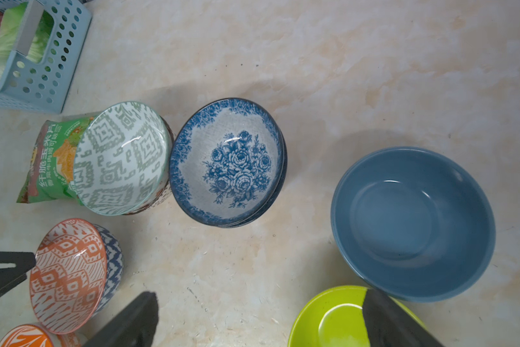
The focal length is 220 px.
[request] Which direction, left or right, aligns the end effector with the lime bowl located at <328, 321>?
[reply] right
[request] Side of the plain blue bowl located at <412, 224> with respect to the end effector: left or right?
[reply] right
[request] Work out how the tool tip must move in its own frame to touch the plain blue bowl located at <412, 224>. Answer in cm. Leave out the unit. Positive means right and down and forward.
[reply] [14.5, 4.9, 10.0]
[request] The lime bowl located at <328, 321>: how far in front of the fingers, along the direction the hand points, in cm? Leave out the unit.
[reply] 6.1
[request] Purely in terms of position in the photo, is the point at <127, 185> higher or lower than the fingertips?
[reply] higher
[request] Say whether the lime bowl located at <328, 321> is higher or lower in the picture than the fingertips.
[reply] lower
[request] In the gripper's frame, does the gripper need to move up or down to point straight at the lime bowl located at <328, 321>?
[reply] down
